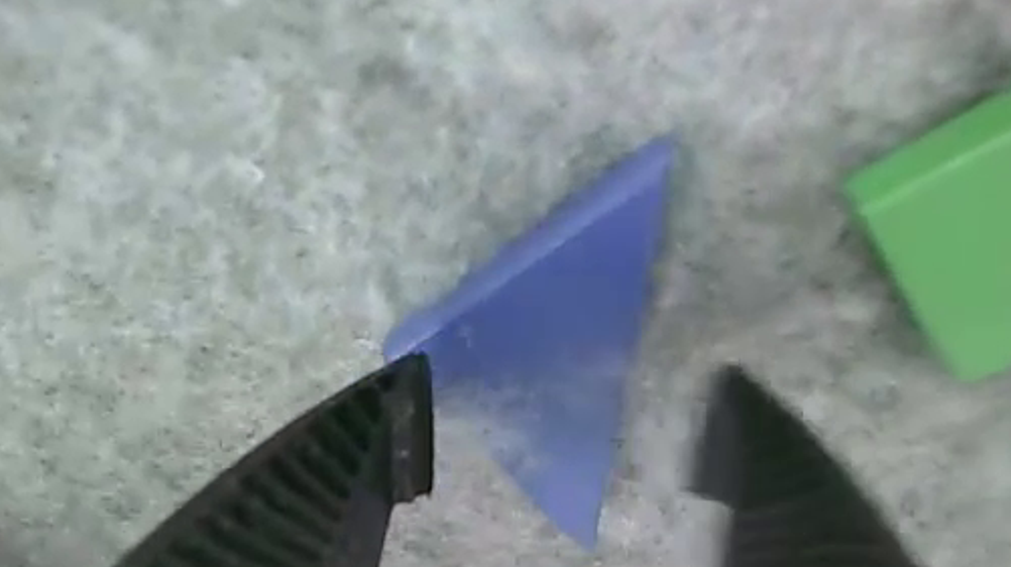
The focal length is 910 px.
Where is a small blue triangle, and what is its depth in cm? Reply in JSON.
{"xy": [531, 344], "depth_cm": 13.2}
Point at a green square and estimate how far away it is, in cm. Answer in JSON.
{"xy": [993, 216], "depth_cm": 11.1}
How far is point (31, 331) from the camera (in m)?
0.137
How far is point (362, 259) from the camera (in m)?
0.129
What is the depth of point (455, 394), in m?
0.139
